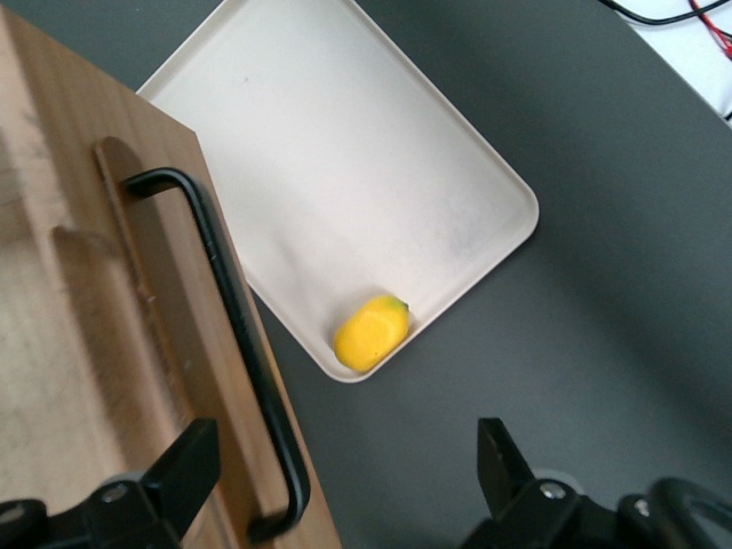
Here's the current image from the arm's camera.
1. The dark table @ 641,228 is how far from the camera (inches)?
The camera is 16.2 inches from the dark table @ 641,228.
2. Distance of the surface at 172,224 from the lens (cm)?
Estimated at 20.7 centimeters.
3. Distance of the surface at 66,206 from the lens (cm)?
The camera is 14.6 centimeters from the surface at 66,206.
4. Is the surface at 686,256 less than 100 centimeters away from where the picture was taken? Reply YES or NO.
YES
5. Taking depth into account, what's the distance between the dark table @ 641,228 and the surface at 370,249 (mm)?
About 258 millimeters, straight-line.
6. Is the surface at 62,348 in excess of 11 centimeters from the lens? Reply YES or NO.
YES
